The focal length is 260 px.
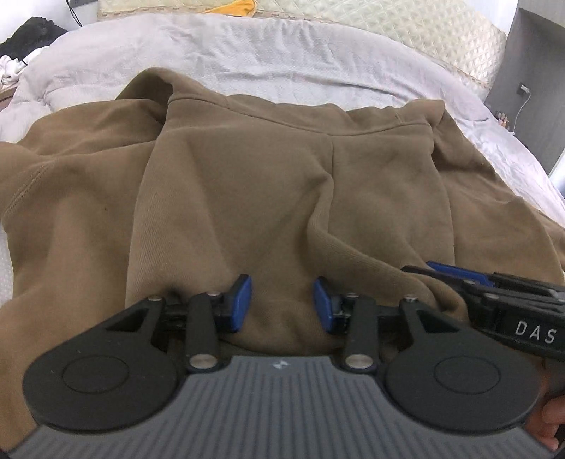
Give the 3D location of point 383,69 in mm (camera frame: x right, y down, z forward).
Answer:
(262, -407, 579)

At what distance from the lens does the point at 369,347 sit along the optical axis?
0.066 meters

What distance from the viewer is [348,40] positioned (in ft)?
1.776

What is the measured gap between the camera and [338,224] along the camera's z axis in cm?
18.4

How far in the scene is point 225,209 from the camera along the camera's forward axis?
6.11 inches

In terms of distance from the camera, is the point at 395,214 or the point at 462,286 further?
the point at 395,214

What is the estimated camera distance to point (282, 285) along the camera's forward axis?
14.8cm

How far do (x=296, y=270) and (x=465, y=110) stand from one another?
917mm

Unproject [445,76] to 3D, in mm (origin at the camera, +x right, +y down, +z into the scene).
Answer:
(516, -472, 632)

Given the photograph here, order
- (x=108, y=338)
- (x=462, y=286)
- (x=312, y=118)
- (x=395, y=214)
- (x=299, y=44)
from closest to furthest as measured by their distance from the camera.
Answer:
(x=108, y=338) < (x=462, y=286) < (x=395, y=214) < (x=312, y=118) < (x=299, y=44)

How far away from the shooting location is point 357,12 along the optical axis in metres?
0.719

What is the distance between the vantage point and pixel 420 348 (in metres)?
0.060

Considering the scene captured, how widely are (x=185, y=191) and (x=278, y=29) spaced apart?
0.586m

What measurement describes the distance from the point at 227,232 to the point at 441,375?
12.9 cm

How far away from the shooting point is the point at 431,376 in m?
0.049

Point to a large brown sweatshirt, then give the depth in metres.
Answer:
(230, 170), 0.166 metres

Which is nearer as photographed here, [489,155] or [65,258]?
[65,258]

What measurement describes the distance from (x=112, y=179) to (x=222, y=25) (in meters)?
0.555
